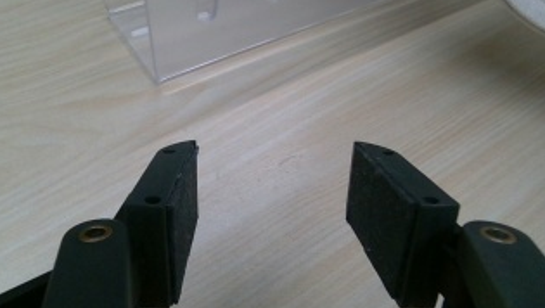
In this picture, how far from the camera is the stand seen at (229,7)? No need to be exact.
18 cm

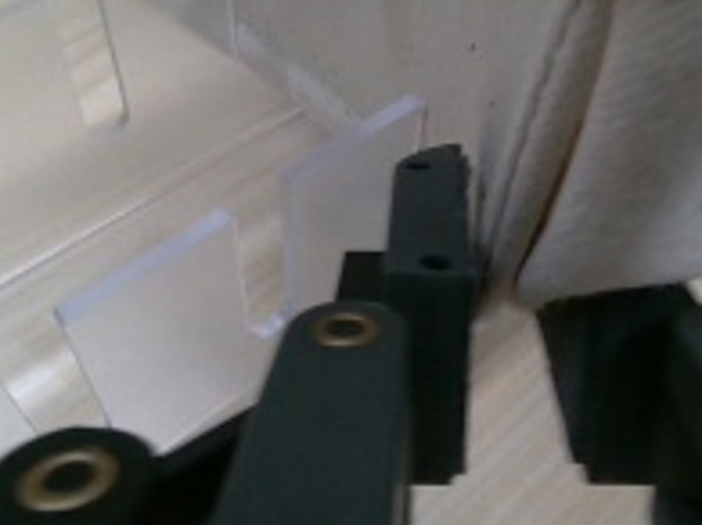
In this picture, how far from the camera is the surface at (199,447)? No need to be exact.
7 cm

